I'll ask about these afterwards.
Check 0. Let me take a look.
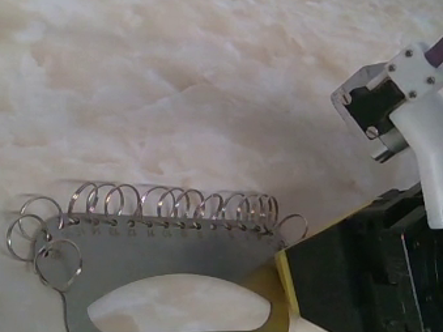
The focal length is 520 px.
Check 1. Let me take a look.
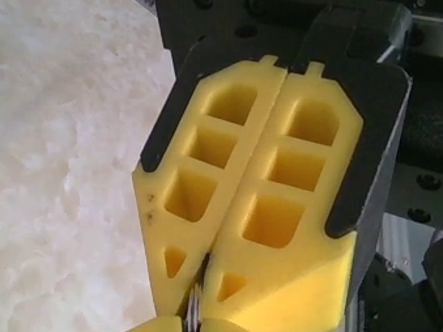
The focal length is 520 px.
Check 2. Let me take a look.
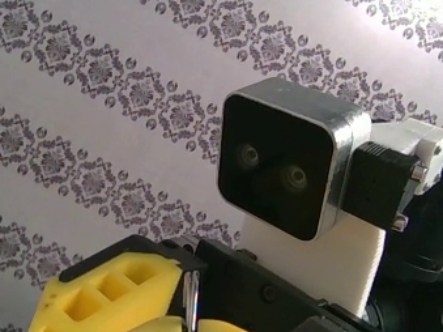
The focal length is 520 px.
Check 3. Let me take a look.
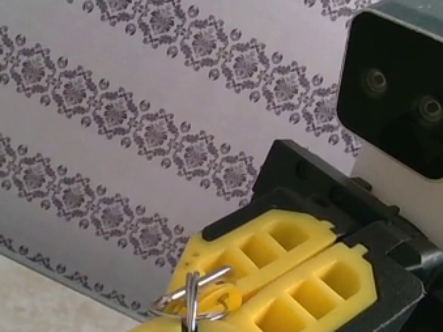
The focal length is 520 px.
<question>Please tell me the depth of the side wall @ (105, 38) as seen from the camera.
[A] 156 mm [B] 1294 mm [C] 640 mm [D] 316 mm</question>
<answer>[C] 640 mm</answer>
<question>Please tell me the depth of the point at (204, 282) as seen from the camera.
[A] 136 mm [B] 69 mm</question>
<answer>[A] 136 mm</answer>
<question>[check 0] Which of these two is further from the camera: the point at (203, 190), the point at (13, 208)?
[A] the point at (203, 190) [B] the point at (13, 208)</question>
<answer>[A] the point at (203, 190)</answer>
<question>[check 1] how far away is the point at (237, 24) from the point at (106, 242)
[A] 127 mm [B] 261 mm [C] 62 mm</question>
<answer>[B] 261 mm</answer>
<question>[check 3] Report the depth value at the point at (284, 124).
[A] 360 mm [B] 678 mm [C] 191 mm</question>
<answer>[B] 678 mm</answer>
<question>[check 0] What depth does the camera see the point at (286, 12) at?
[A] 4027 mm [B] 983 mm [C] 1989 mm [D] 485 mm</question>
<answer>[D] 485 mm</answer>
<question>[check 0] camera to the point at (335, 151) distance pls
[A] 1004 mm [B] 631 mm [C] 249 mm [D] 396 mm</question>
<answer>[D] 396 mm</answer>
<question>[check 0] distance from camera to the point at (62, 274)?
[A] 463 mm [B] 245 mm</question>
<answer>[B] 245 mm</answer>
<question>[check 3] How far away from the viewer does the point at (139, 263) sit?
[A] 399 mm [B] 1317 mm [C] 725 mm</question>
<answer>[C] 725 mm</answer>
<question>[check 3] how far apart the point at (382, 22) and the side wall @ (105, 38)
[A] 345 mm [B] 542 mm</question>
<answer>[B] 542 mm</answer>
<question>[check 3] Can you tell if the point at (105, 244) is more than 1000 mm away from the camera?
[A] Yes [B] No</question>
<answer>[B] No</answer>
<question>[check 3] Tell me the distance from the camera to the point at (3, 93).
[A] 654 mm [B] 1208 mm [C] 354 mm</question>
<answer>[A] 654 mm</answer>
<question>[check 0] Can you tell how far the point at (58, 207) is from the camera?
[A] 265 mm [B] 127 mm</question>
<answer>[A] 265 mm</answer>
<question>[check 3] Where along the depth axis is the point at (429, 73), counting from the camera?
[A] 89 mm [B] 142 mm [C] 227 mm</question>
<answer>[B] 142 mm</answer>
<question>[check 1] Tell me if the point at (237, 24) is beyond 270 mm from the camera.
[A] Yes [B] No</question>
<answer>[B] No</answer>
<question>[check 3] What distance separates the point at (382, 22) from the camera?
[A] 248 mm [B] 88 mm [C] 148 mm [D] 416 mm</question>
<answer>[C] 148 mm</answer>
